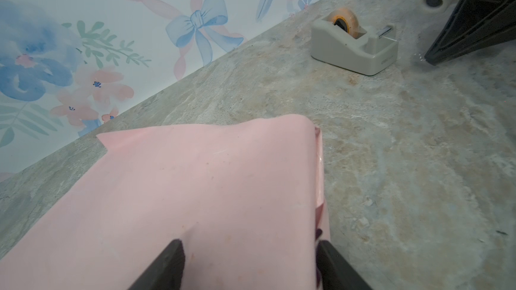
In the left-right direction, the grey tape dispenser at column 354, row 45 is displaced from the claw by 141 millimetres to the right.
For the fingers to line up with the pale pink paper at column 202, row 184, the hand should shift 29 millimetres to the left.
The approach-axis offset between the TCP and the grey tape dispenser at column 354, row 45 is 228 millimetres.
In the pointing direction, the distance still to close between the jaws and the pale pink paper at column 202, row 184 is 37 millimetres.
